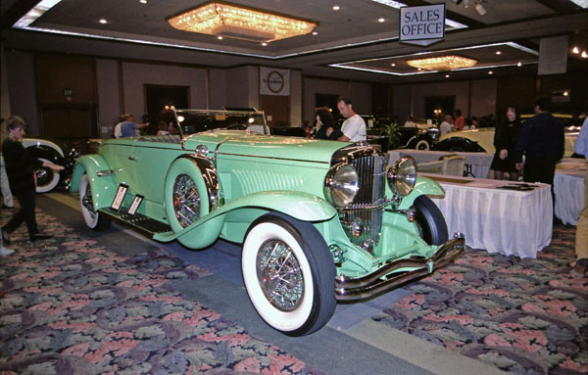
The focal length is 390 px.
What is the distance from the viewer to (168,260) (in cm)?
394

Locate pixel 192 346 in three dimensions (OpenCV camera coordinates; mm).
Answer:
(-628, 983, 2410)

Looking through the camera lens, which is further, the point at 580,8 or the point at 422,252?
the point at 580,8

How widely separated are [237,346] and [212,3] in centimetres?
671

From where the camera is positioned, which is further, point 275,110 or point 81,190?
point 275,110

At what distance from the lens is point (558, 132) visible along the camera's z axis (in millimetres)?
4902

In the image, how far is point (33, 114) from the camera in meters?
11.4

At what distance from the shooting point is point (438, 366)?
218 cm

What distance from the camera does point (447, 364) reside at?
2.20m

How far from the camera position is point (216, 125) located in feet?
13.5

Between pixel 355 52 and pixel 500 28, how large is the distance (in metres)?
4.23

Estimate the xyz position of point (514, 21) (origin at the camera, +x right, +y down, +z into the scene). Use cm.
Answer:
(482, -365, 853)

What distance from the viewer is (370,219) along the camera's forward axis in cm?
287

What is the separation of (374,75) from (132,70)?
10749mm

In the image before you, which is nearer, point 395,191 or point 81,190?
point 395,191

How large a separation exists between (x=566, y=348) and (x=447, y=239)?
1022 mm

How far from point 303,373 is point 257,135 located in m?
2.21

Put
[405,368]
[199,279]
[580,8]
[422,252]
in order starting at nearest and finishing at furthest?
[405,368] → [422,252] → [199,279] → [580,8]

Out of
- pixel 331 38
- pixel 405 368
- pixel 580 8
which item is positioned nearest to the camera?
pixel 405 368

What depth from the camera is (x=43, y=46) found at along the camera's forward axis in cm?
1065

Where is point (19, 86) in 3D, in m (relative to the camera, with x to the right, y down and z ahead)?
(-7.82, -2.87, 11.08)

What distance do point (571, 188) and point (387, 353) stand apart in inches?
178

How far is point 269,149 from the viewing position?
116 inches
